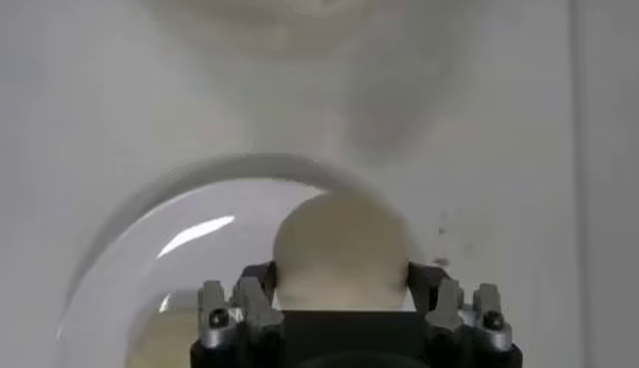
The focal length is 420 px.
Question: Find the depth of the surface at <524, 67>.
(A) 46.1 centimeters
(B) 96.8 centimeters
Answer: (A)

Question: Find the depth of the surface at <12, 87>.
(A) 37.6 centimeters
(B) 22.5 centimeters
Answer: (A)

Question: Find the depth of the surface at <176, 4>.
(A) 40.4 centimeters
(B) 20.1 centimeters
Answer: (A)

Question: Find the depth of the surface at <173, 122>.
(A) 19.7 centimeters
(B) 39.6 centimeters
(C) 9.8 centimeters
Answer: (B)

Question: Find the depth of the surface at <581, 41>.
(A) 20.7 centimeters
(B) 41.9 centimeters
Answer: (B)

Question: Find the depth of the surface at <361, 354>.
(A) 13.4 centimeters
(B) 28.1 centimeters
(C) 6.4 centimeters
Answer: (A)

